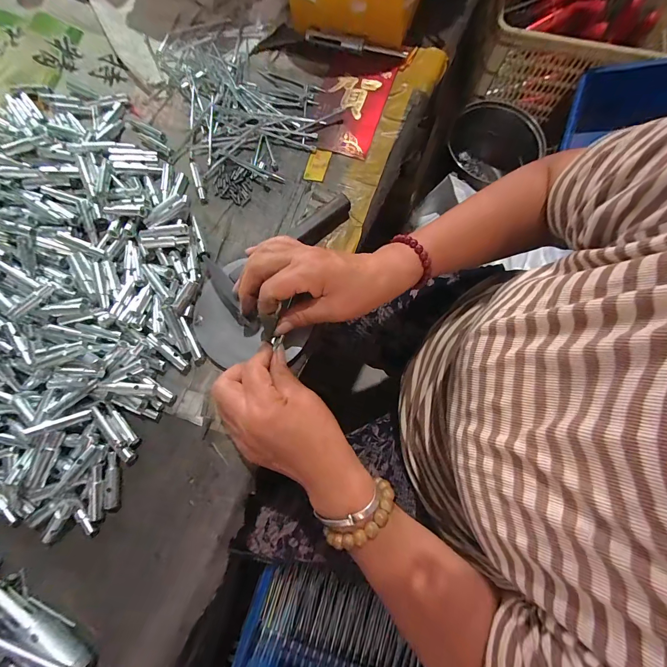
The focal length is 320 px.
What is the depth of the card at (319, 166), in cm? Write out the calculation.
Edges: (322, 150), (312, 182)
Actual size ≈ 4.0 cm
Size in pixels = √((322 − 312)² + (182 − 150)²) = 34 px
Depth = focal length × actual size / size in pixels = 320 × 4.0 / 34 = 37.6 cm
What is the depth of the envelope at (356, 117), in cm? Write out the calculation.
Edges: (385, 72), (360, 159)
Actual size ≈ 11.4 cm
Size in pixels = √((385 − 360)² + (159 − 72)²) = 91 px
Depth = focal length × actual size / size in pixels = 320 × 11.4 / 91 = 40.1 cm
